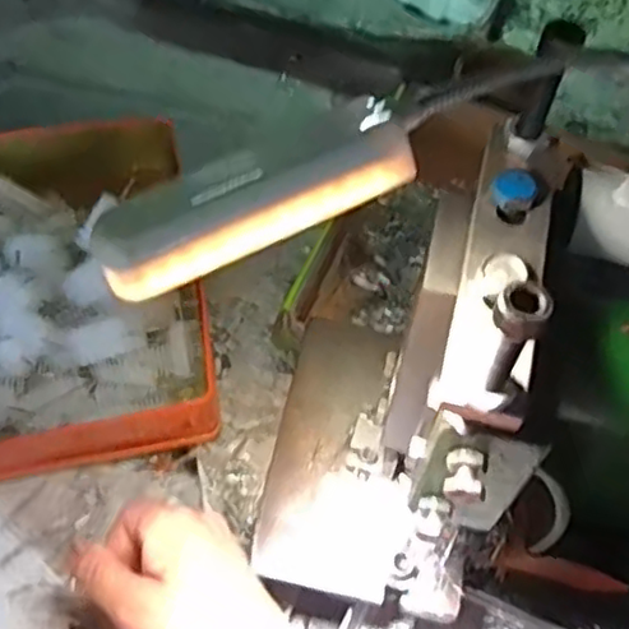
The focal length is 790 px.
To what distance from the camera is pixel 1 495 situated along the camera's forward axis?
20.76 inches

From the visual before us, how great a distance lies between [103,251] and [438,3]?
1.519 feet

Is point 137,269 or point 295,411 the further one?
point 295,411

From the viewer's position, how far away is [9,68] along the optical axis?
0.732 meters

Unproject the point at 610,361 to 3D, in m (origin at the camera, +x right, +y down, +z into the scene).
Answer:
(0.117, 0.018, 0.316)

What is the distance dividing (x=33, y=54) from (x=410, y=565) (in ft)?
1.921

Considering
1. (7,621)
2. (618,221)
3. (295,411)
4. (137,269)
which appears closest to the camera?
(137,269)

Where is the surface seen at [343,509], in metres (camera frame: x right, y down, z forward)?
(0.017, 0.113, 0.465)

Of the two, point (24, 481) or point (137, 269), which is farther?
point (24, 481)

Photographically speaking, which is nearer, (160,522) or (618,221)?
(618,221)

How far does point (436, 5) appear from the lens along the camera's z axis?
31.40 inches

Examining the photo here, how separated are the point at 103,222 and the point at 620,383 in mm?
359

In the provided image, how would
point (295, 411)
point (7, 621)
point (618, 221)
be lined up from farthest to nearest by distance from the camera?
point (295, 411), point (7, 621), point (618, 221)

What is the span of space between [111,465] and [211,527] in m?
0.175

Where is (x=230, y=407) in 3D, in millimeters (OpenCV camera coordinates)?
(-60, 66, 564)

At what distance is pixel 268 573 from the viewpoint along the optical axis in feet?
1.470

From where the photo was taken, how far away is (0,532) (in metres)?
0.406

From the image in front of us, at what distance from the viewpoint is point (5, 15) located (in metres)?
0.780

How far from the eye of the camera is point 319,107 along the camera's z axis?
725 mm

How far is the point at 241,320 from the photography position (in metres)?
0.598

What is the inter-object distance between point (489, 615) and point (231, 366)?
9.44 inches

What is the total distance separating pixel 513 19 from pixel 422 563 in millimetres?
594

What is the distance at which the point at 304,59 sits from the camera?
2.414 ft
